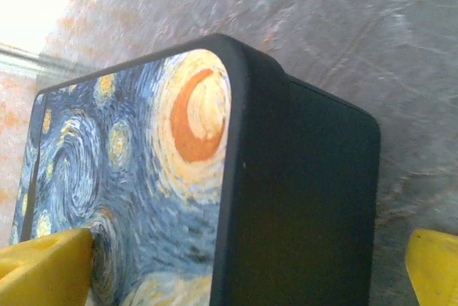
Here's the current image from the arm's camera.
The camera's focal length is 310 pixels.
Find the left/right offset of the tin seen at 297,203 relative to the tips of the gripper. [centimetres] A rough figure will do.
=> 1 centimetre right
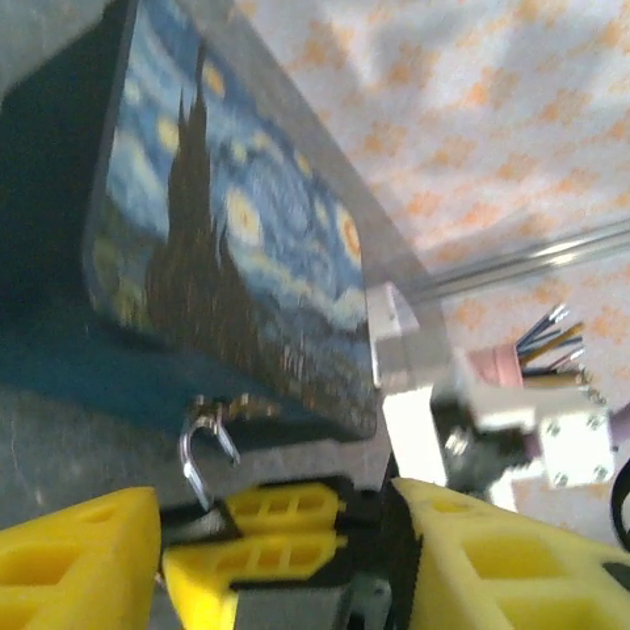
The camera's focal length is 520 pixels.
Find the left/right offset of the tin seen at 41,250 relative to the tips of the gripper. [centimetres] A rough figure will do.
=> 6 centimetres left
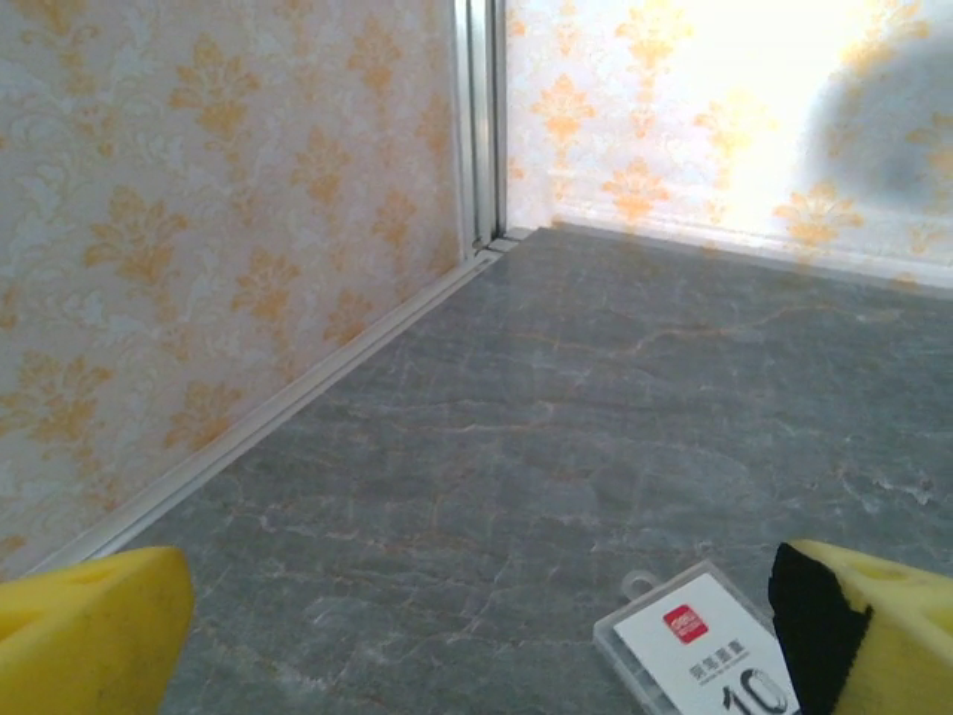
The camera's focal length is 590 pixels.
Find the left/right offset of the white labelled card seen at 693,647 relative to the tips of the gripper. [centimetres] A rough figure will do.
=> 7 centimetres right
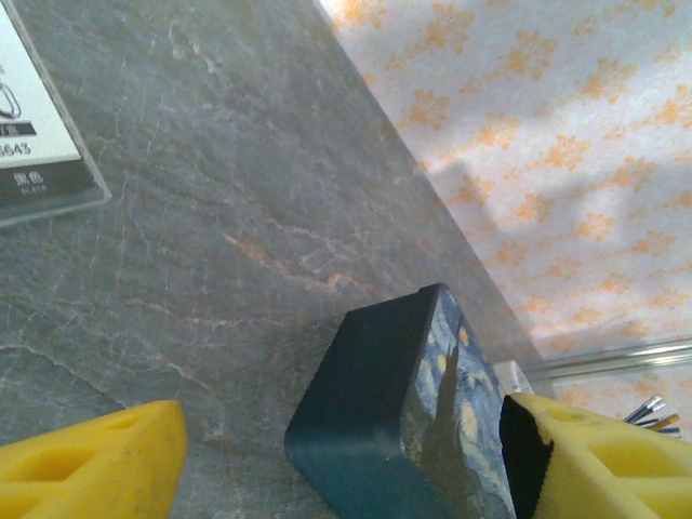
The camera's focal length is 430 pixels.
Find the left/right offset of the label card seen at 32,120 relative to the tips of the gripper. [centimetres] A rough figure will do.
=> 12 centimetres left
